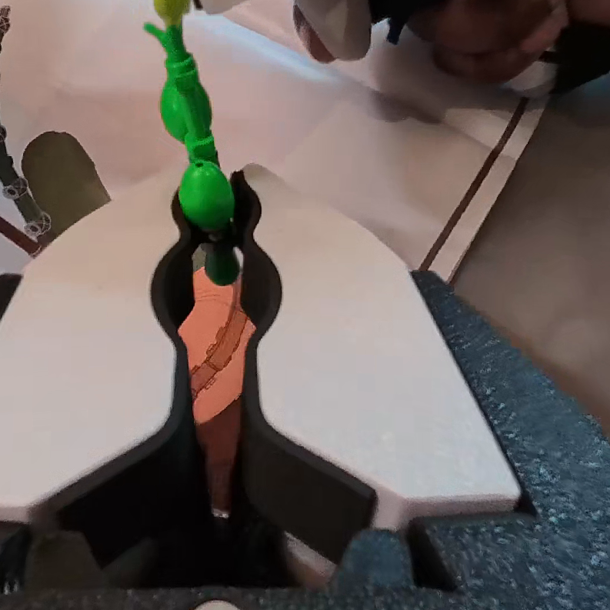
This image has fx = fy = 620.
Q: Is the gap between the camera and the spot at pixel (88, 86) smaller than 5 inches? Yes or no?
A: no
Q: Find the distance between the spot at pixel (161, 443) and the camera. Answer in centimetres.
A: 7.1 centimetres
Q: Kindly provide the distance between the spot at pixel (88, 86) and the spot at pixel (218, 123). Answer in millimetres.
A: 46 millimetres
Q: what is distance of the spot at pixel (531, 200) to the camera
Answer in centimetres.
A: 19.3 centimetres
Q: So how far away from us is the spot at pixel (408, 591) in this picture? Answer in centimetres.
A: 6.0 centimetres
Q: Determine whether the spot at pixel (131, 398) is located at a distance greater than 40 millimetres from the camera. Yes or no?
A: yes
